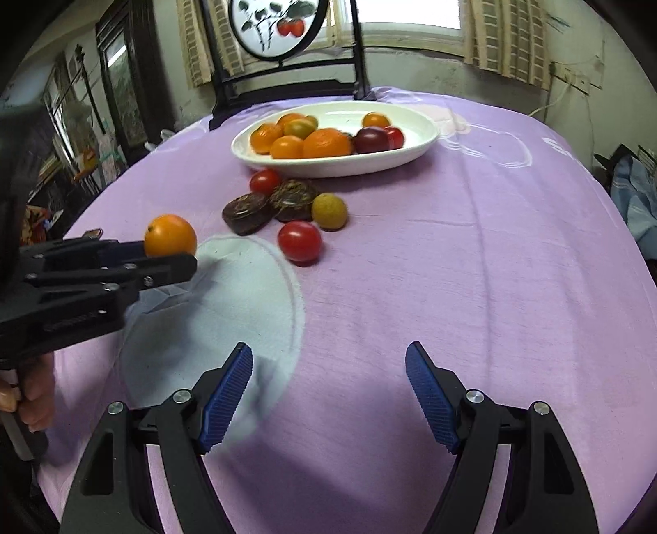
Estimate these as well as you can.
Would a stick that only spans the distance from the camera to the red tomato at x=299, y=240 be long enough to touch the red fruit at x=395, y=138 from the camera?
No.
When handing tools across in bottom-to-top image order, which of the red fruit at x=395, y=138 or the red tomato at x=299, y=240 passes over first?
The red tomato.
Leaving out the nearer of the red tomato at x=299, y=240 and the red fruit at x=395, y=138 to the camera, is the red fruit at x=395, y=138 the one left?
Yes.
Reading the image line by line, starting at the top like a page of text, which of the red tomato at x=299, y=240 or the red fruit at x=395, y=138 comes later?
The red tomato.
